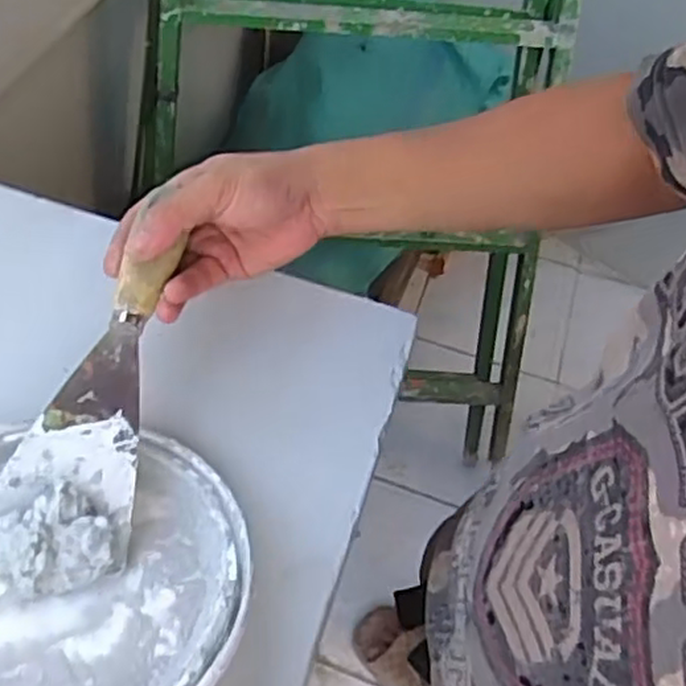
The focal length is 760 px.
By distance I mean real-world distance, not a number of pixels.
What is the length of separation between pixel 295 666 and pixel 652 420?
202mm

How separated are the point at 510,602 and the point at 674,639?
0.303 ft

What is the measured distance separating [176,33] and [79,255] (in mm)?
444

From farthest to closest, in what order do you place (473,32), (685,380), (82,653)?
(473,32), (82,653), (685,380)

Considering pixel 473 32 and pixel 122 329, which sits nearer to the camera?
pixel 122 329

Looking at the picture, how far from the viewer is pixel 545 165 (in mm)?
428

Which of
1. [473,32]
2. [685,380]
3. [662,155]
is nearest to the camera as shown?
[685,380]

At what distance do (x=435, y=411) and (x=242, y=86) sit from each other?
66.8cm

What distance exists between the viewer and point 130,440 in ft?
1.240

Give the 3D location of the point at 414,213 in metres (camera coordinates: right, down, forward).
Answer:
(0.042, -0.080, 0.449)

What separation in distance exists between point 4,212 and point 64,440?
21.8 cm

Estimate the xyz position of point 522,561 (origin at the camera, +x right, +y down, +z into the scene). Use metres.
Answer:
(0.071, 0.083, 0.323)

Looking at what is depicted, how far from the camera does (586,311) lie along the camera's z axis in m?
1.496

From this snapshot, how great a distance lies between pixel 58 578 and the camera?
1.120 feet

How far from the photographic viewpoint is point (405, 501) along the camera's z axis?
1386mm

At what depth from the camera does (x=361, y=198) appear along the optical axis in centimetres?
43.9

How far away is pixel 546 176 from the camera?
431 mm

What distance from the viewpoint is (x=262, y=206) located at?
1.356 ft

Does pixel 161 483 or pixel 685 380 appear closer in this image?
pixel 685 380

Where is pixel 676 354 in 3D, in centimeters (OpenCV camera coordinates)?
(11.4, 0.2, 26.7)

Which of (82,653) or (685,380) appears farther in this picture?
(82,653)

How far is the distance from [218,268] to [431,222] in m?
0.130

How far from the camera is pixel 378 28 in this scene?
840 mm
